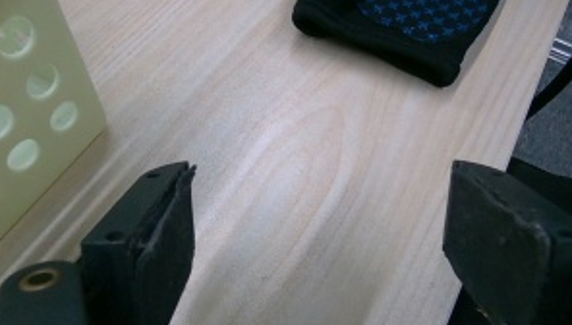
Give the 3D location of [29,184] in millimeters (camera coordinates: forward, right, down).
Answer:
(121, -74, 6)

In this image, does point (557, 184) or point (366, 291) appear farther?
point (557, 184)

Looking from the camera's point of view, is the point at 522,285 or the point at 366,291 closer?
the point at 522,285

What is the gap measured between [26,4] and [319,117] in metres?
0.095

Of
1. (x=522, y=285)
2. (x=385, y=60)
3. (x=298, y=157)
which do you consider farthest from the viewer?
(x=385, y=60)

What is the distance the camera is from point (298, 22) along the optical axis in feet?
0.537

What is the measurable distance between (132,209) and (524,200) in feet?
0.233

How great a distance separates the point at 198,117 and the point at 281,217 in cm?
4.8

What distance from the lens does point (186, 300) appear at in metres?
0.119

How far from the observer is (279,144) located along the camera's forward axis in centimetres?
14.6

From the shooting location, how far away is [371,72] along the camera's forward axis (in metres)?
0.165

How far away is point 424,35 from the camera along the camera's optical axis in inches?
6.34

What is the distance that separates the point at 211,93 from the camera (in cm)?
15.5

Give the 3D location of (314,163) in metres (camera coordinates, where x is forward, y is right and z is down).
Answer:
(0.143, 0.010, 0.000)

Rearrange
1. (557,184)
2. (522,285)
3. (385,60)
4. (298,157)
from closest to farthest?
(522,285) → (298,157) → (385,60) → (557,184)

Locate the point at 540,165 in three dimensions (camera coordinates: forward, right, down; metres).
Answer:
(0.969, 0.592, 0.007)

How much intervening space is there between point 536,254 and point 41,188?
129mm

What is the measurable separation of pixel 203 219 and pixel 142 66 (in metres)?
0.067

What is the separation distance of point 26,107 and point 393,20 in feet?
0.429

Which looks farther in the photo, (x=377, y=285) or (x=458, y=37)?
(x=458, y=37)

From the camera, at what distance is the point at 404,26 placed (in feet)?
0.538

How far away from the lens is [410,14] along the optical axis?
0.551 feet

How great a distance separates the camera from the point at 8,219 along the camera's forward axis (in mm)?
120
